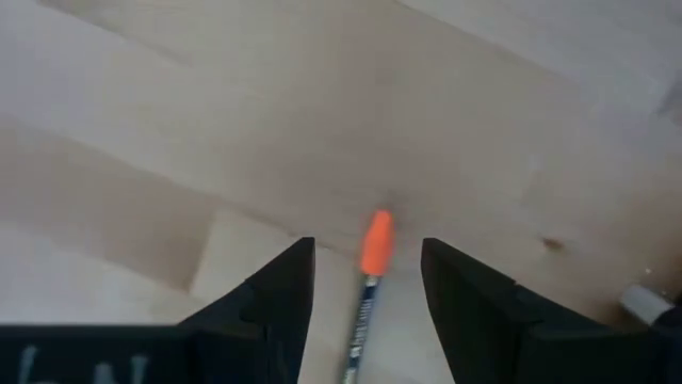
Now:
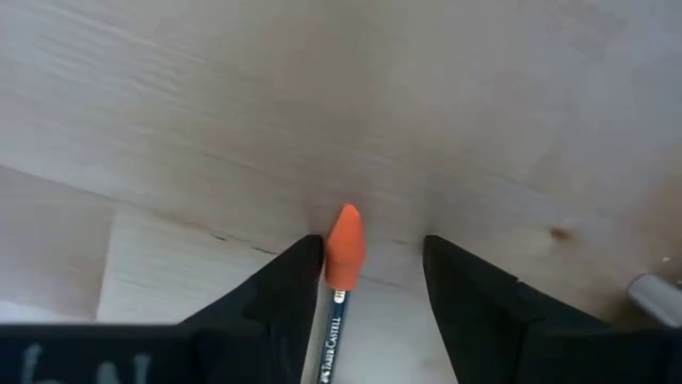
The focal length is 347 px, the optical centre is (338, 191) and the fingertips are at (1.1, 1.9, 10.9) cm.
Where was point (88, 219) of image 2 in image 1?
[199, 216]
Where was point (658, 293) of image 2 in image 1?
[643, 301]
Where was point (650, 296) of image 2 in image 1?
[635, 301]
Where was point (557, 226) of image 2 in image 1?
[549, 237]
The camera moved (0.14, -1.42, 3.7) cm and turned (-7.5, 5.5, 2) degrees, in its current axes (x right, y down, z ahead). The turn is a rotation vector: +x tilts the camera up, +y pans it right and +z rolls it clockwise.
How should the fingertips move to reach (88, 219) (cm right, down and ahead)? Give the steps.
Same point in image 1: (199, 216)
Lens distortion: small
Without the rotation = (199, 216) rotated by (7.5, -5.5, -2) degrees = (159, 176)
Parallax in x = 159 - 88 = 71 px
Pixels from centre = 159 - 338 = -179 px
Depth = (focal length × move right - pixels from centre × move ahead) / parallax = (347 × 0.14 - (-179) × 3.7) / 71 = (48.58 - (-662.3)) / 71 = 710.88 / 71 = 10.0 cm
Right of the camera = (x - centre x) × depth / focal length = (88 - 338) × 10.0 / 347 = -7.2 cm
Down from the camera = (y - centre y) × depth / focal length = (219 - 191) × 10.0 / 347 = 0.8 cm
From the fingertips = (right, down, depth) - fingertips = (-7.2, 0.8, 10.0) - (1.1, 1.9, 10.9) = (-8.3, -1.1, -0.9) cm
Would the fingertips close on that exact spot? no
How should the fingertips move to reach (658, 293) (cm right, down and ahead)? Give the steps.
Same point in image 1: (643, 301)
Lens distortion: small
Without the rotation = (643, 301) rotated by (7.5, -5.5, -2) degrees = (583, 238)
Parallax in x = 583 - 658 = -75 px
Pixels from centre = 583 - 338 = 245 px
Depth = (focal length × move right - pixels from centre × move ahead) / parallax = (347 × 0.14 - 245 × 3.7) / (-75) = (48.58 - 906.5) / (-75) = -857.92 / (-75) = 11.4 cm
Right of the camera ≈ 10.7 cm
Down from the camera ≈ 3.4 cm
From the fingertips = (right, down, depth) - fingertips = (10.7, 3.4, 11.4) - (1.1, 1.9, 10.9) = (9.6, 1.5, 0.5) cm
Would the fingertips close on that exact spot? no
